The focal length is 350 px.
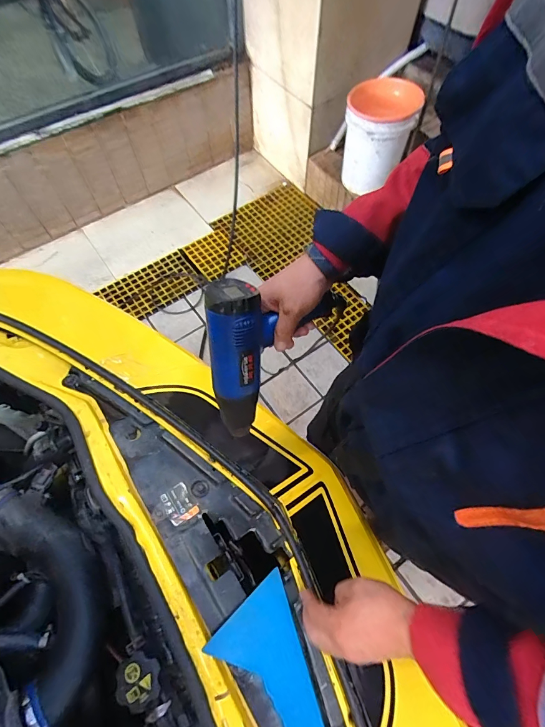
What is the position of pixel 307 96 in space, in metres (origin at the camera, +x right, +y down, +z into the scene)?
(0.165, -1.245, 1.647)

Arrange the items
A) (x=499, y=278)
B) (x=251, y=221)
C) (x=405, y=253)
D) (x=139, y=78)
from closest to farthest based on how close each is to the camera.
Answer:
(x=499, y=278), (x=405, y=253), (x=139, y=78), (x=251, y=221)

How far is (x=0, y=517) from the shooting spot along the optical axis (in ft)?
1.88

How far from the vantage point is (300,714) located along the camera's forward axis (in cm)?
46.5

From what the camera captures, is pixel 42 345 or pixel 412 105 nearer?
pixel 42 345

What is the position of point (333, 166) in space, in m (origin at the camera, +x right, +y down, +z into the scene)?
(0.330, -1.057, 1.895)

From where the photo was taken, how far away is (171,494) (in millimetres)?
592

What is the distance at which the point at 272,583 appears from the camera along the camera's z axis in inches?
20.72

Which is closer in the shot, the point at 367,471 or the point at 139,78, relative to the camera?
the point at 367,471

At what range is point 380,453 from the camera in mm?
309

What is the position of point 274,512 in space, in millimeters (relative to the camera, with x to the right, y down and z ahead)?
(4, 246, 582)

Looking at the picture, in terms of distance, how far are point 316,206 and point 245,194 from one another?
41.6 centimetres

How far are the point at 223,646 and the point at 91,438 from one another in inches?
15.29

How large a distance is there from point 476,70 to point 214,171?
220.9 cm

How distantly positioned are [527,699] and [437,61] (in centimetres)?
198.1

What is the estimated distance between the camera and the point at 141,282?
1.88 meters

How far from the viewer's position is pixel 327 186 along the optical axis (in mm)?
1873

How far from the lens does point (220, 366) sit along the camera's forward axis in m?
0.46

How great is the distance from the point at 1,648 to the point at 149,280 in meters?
1.64

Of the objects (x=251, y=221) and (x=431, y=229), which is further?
(x=251, y=221)

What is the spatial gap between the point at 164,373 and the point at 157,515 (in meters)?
0.27

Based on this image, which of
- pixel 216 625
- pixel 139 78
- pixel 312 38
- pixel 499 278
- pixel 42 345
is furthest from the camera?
pixel 139 78

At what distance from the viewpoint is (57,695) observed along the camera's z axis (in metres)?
0.49
